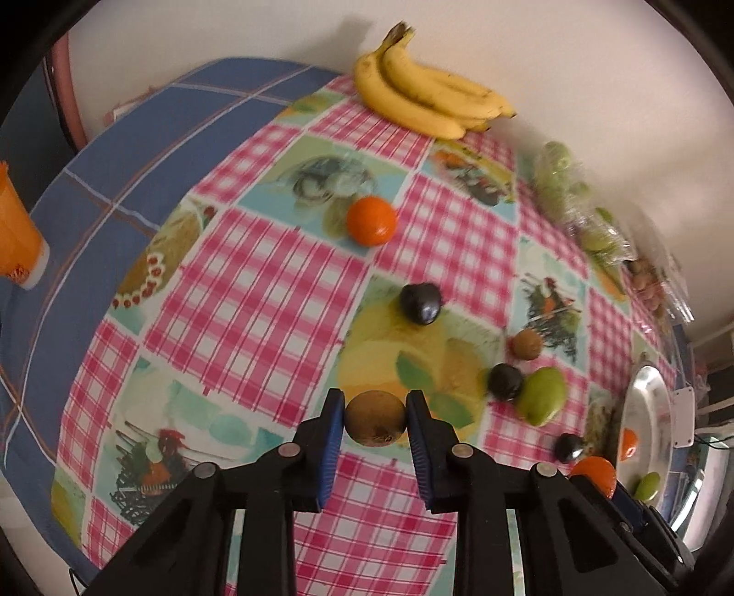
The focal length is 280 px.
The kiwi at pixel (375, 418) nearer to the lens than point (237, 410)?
Yep

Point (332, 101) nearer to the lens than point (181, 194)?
Nope

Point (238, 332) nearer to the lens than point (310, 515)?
Nope

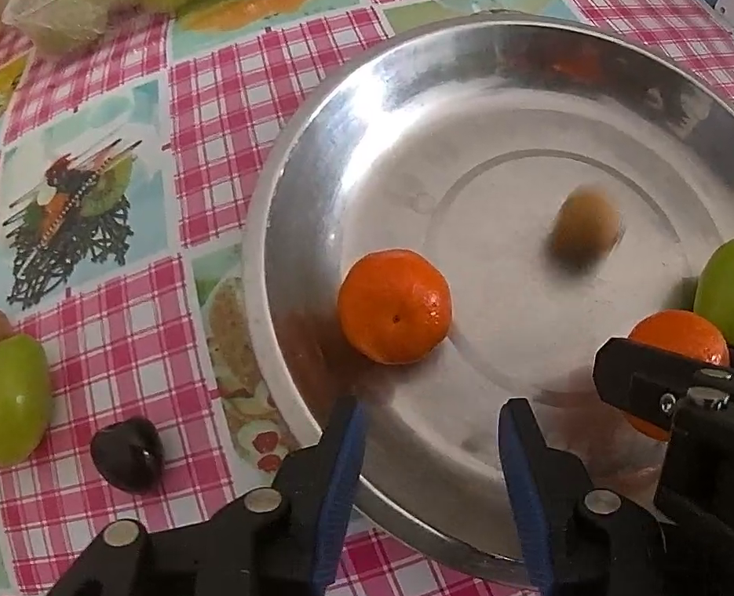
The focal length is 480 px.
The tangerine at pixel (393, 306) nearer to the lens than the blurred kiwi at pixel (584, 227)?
Yep

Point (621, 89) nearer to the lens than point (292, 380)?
Nope

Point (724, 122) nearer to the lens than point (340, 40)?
Yep

